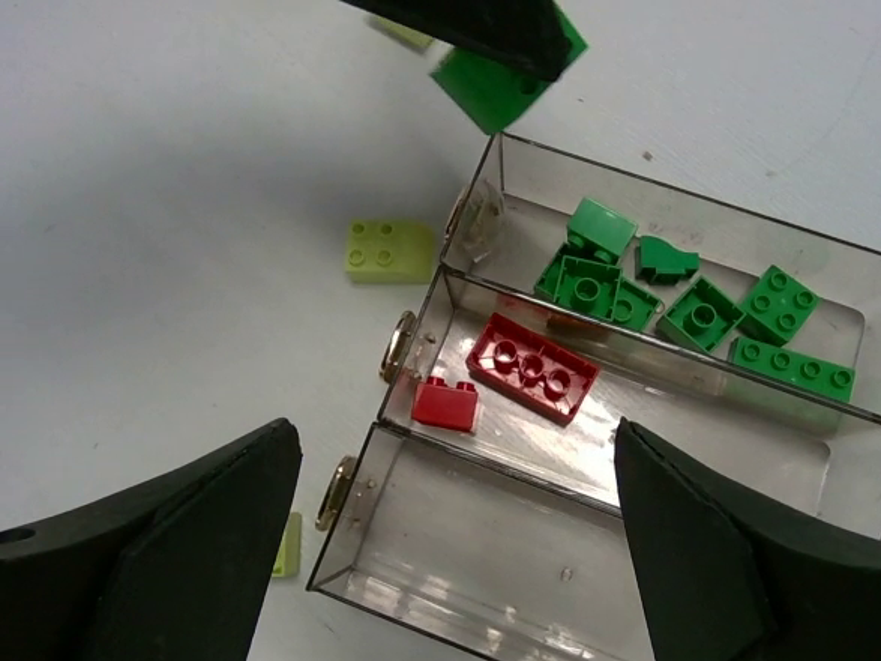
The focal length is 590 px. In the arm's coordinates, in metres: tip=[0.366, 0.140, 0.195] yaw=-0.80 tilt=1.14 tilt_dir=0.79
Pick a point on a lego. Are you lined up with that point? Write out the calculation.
Lego: pixel (512, 359)
Going straight down, the gripper lands at: (481, 479)
Error right in the picture ≈ 0.017 m
Error up in the picture ≈ 0.060 m
Picture right, in the arm's axes = (cos(yaw), sin(yaw)) = (cos(-0.80), sin(-0.80)) = (0.697, -0.717)
Picture up, in the arm's axes = (-sin(yaw), cos(yaw)) = (0.717, 0.697)
Move = error right * picture right + error up * picture up = 0.017 * (0.697, -0.717) + 0.060 * (0.717, 0.697) = (0.055, 0.030) m
Goal = tip + move = (0.366, 0.140) + (0.055, 0.030) = (0.421, 0.170) m
Distance to move = sqrt(0.055^2 + 0.030^2) = 0.063 m
Lined up (within 0.02 m)? 0.063 >= 0.02, so no
